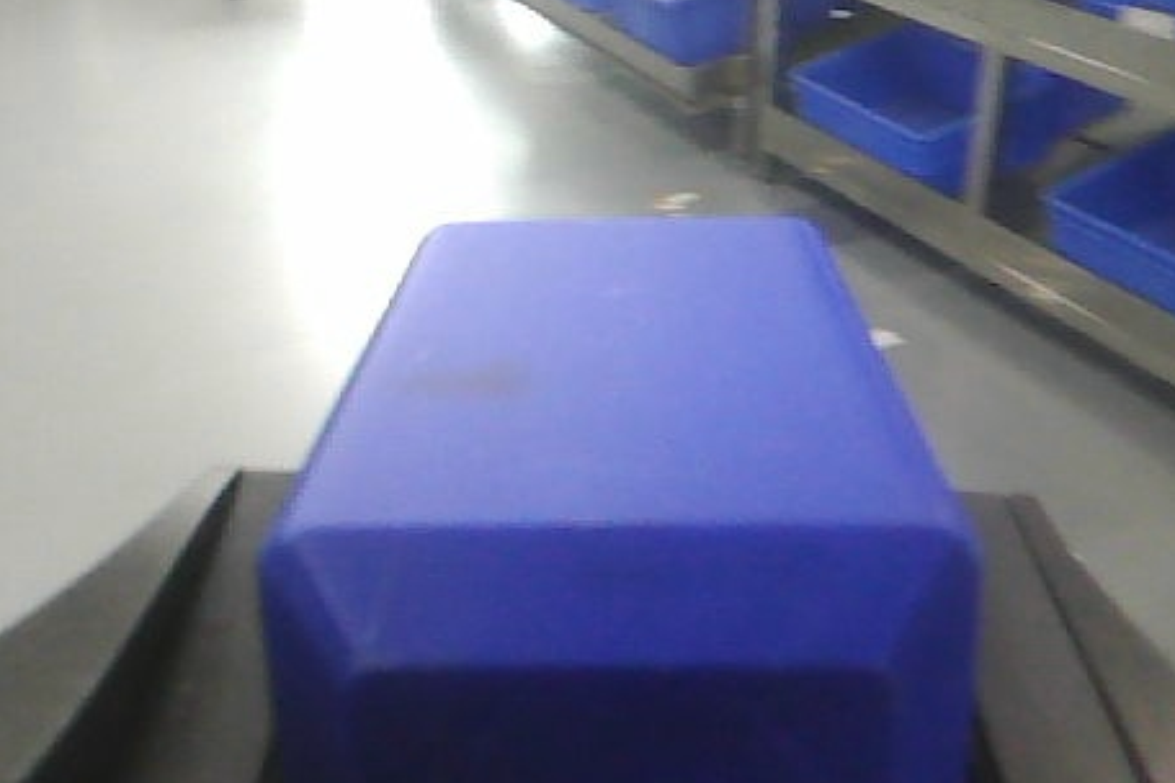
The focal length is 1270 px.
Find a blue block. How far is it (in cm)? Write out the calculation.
Pixel: (622, 549)
Edges: (264, 593), (975, 593)
Span in the image = 975 - 264 = 711 px
True span ~ 4.2 cm
Distance = focal length * true span / span in the image = 1270 * 4.2 / 711 = 7.5 cm
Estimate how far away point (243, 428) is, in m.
1.978
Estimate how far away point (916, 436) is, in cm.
8.7
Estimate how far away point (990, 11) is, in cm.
181.3
